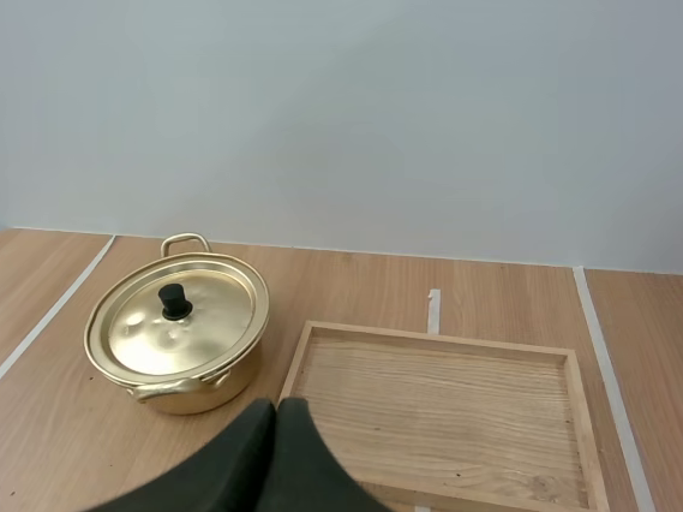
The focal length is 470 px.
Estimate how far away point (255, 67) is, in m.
0.464
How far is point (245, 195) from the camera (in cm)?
57.8
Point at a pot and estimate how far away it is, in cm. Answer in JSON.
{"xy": [177, 331], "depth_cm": 41.6}
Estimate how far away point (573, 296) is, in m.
0.518
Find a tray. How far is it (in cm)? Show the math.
Position in the image: (447, 422)
Endpoints: (281, 393), (595, 446)
Span in the image = √((595 - 281)² + (446 - 393)²) = 318 px
True span ≈ 26.1 cm
Depth = focal length × true span / span in the image = 470 × 26.1 / 318 = 38.6 cm
